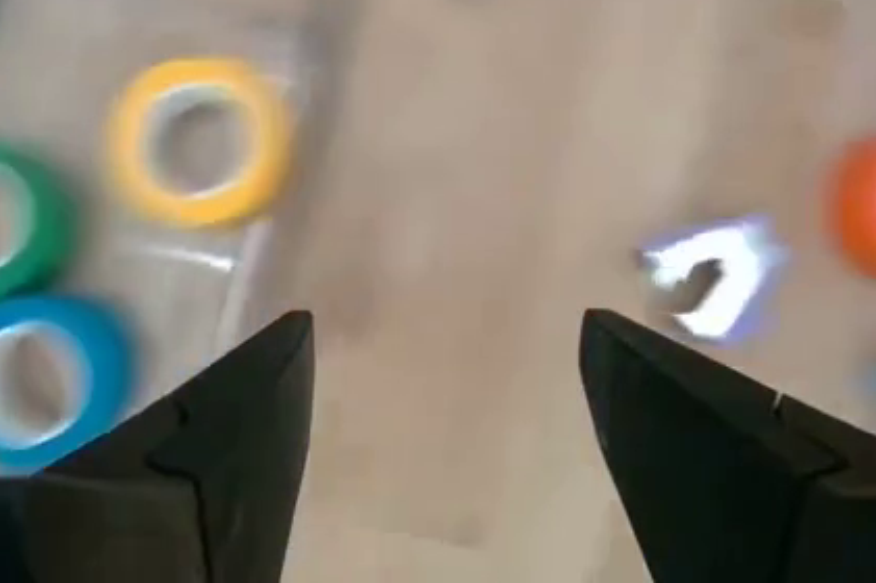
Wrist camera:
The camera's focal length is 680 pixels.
Query: 30 millimeters of clearance, enough for the yellow roll at (194,80)?
a. Yes
b. No
Result: b
Query: Please estimate how far the yellow roll at (194,80) lies from the blue roll at (69,321).
a. 60 millimeters
b. 97 millimeters
c. 158 millimeters
Result: b
Query: depth from camera for the yellow roll at (194,80)
a. 242 millimeters
b. 141 millimeters
Result: a
